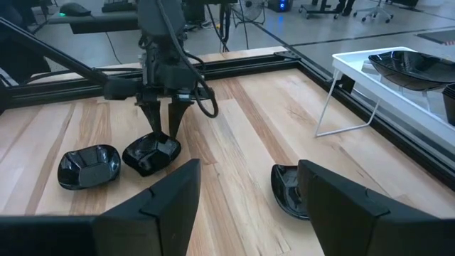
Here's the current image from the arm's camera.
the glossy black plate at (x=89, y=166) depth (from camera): 13.9 inches
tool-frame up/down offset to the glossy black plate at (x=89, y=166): Down: 4.8 inches
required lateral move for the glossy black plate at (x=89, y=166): Left
